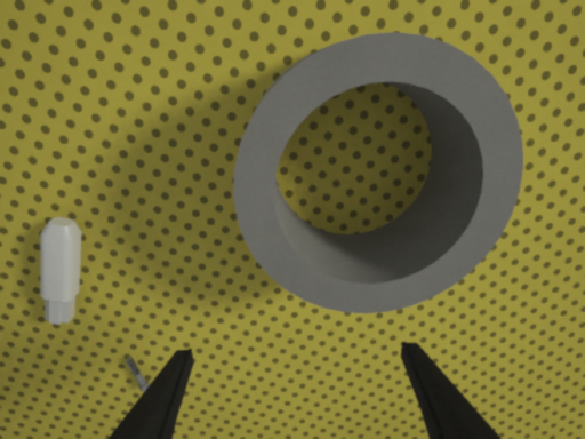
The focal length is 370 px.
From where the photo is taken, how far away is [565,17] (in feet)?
0.523

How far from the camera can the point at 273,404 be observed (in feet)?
0.776

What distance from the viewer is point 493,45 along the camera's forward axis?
0.162 m

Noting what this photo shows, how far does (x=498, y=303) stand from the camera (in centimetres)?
21.4

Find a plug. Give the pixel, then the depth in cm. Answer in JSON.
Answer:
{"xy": [59, 269], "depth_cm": 17.9}

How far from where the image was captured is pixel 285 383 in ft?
0.756

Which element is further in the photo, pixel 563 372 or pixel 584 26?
pixel 563 372

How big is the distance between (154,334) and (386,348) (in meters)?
0.136

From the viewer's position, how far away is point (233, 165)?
177mm

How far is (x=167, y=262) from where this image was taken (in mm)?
195

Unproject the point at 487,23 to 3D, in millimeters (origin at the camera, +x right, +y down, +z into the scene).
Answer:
(83, -84, 159)

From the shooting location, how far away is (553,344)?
22.8 cm

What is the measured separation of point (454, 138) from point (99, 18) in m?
0.152

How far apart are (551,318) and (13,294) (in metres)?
0.303

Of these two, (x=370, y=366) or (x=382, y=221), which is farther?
(x=370, y=366)

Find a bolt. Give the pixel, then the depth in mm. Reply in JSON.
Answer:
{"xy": [137, 374], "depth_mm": 217}

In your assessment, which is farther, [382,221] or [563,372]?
[563,372]

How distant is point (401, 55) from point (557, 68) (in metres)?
0.099

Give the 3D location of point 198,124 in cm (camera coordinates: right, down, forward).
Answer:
(-4.3, -4.3, 17.0)
